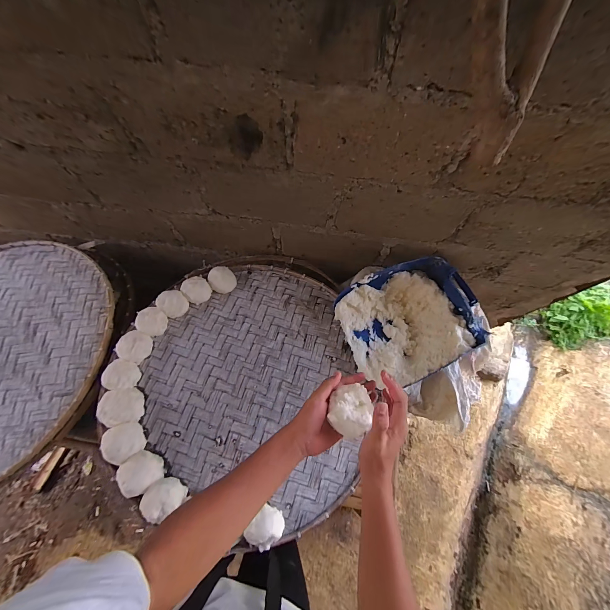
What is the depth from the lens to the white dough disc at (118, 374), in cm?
69.5
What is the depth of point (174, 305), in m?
0.793
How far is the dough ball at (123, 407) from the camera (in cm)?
66.7
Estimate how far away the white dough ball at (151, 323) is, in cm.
78.0
